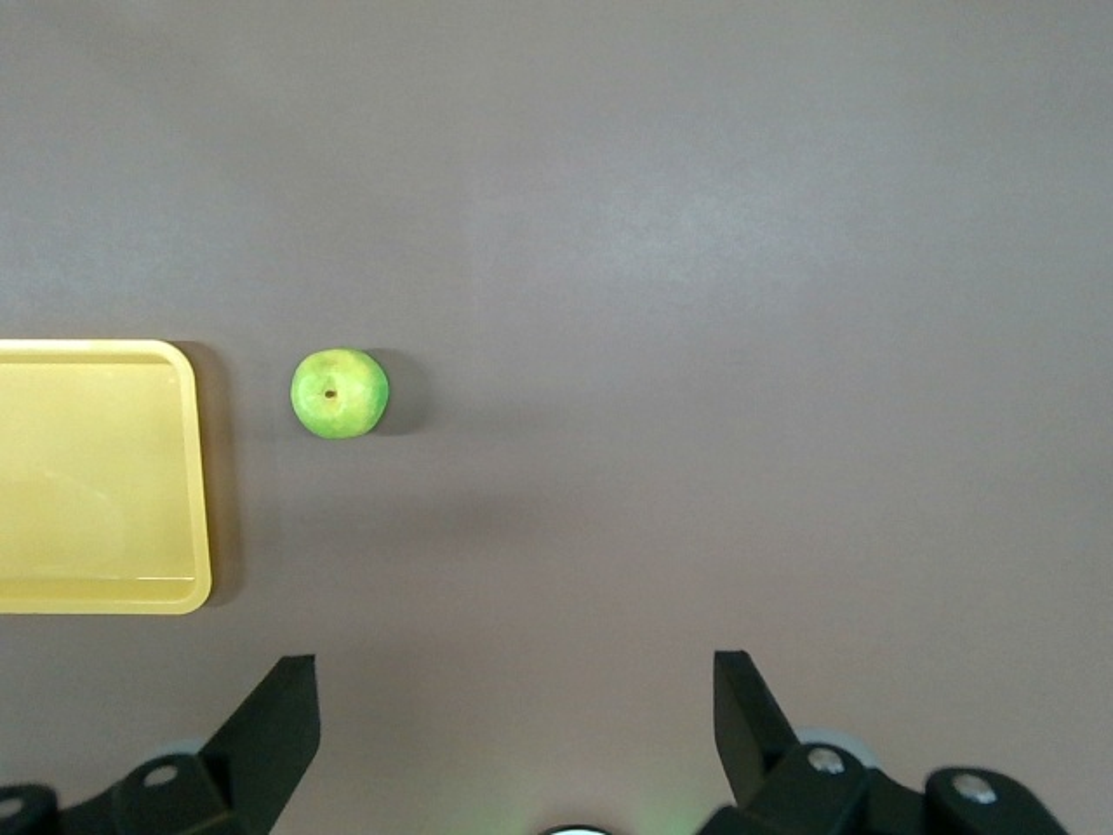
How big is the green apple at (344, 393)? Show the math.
True size ≈ 8.1 cm
Edges: (291, 393), (388, 393)
Size in the image = 388 - 291 = 97 px
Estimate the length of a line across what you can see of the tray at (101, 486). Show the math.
True size ≈ 26.3 cm
Edges: (105, 340), (105, 611)
Size in the image = 611 - 340 = 271 px
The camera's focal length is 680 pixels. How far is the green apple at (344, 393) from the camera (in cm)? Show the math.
Depth = focal length · true size / size in the image = 680 · 8.1 / 97 = 56.8 cm
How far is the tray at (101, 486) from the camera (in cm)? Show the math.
Depth = focal length · true size / size in the image = 680 · 26.3 / 271 = 66.0 cm
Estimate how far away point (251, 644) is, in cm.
68.0
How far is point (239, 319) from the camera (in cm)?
62.7
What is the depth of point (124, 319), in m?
0.629
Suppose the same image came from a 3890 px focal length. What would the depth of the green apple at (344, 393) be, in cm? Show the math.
Depth = focal length · true size / size in the image = 3890 · 8.1 / 97 = 324.8 cm
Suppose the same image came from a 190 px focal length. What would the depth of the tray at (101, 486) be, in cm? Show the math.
Depth = focal length · true size / size in the image = 190 · 26.3 / 271 = 18.4 cm
